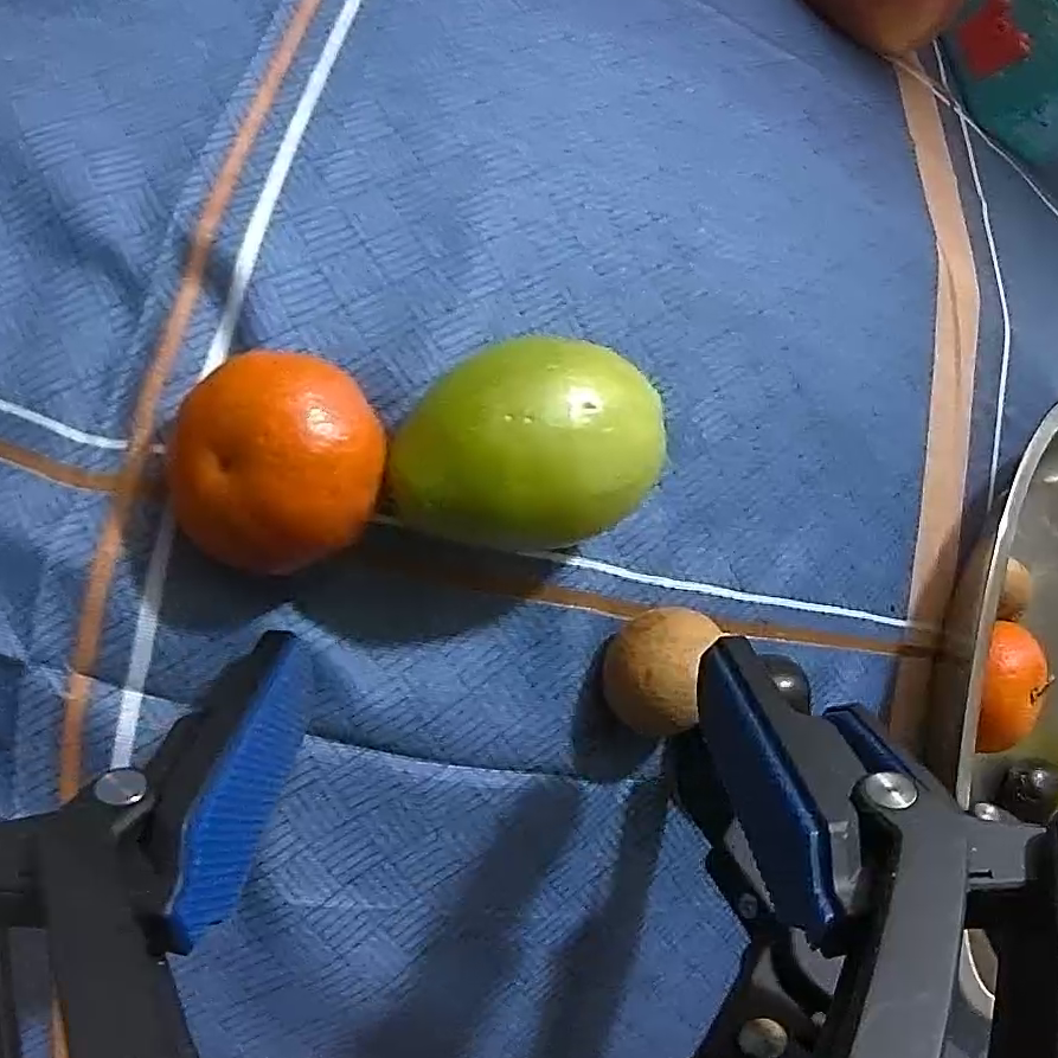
If I tell you to grab whichever is farther right in the image, which do you take, the orange at <279, 447> or the small round brown fruit at <653, 655>?
A: the orange
B: the small round brown fruit
B

In a horizontally flipped copy of this photo, which side would the small round brown fruit at <653, 655> be on compared with the orange at <279, 447>, left or right?
A: left
B: right
A

Scrolling through this picture from its upper end, which of the small round brown fruit at <653, 655> or the orange at <279, 447> do you come across first?
A: the orange
B: the small round brown fruit
A

